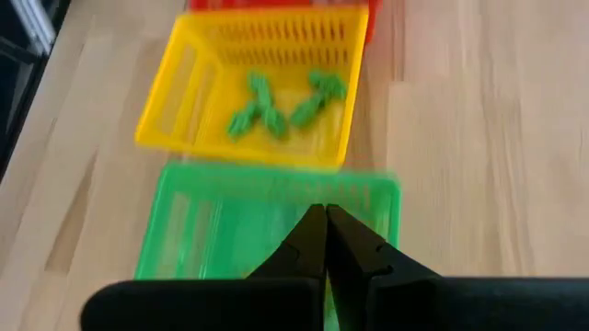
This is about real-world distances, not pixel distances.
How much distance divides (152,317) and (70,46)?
44.8 cm

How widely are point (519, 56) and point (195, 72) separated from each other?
0.246 meters

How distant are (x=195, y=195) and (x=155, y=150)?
0.091 metres

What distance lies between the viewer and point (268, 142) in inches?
9.69

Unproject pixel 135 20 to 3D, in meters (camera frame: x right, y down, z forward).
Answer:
(-0.190, -0.166, 0.340)

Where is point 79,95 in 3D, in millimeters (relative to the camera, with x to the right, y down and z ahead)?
(-247, -78, 329)

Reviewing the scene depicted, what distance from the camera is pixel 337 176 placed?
16.5cm

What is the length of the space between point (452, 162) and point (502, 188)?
34mm

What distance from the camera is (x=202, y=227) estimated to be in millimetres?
231

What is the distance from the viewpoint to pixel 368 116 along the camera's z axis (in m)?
0.230

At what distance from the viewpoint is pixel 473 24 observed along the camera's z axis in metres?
0.228

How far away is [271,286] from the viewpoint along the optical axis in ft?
0.114

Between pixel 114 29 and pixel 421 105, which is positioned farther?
pixel 114 29

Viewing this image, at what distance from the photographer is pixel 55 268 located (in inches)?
10.66

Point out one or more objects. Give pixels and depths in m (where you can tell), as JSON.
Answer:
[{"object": "green tray", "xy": [184, 229], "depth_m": 0.211}, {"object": "yellow tray", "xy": [184, 101]}]

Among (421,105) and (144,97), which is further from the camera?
(144,97)

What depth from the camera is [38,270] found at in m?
0.276

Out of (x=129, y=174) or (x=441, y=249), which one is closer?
(x=441, y=249)
